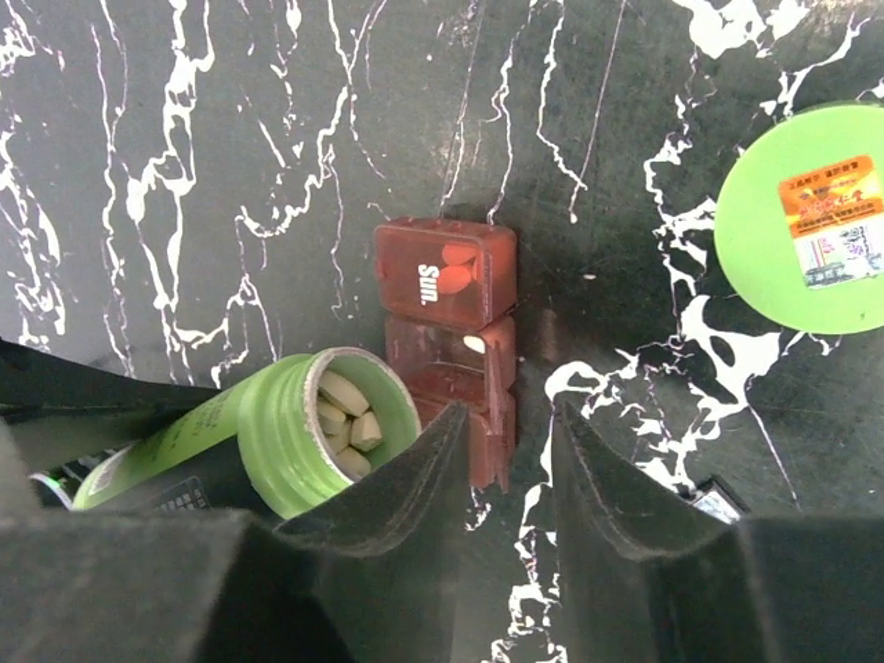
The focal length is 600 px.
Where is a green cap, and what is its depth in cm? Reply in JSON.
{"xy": [843, 217], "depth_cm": 12.5}
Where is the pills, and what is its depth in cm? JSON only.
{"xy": [348, 408], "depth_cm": 16.6}
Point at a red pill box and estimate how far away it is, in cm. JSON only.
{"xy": [444, 297], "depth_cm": 17.6}
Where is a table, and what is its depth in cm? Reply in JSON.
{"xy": [137, 166], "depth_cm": 25.8}
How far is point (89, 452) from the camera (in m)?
0.17
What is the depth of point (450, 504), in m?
0.11
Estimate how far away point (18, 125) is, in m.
0.29
